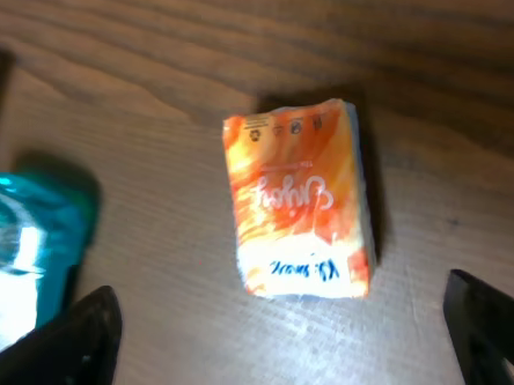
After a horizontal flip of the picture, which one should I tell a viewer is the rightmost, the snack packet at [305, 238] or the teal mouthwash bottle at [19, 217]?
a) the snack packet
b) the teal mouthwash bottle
b)
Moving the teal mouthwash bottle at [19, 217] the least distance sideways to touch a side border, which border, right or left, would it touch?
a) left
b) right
a)
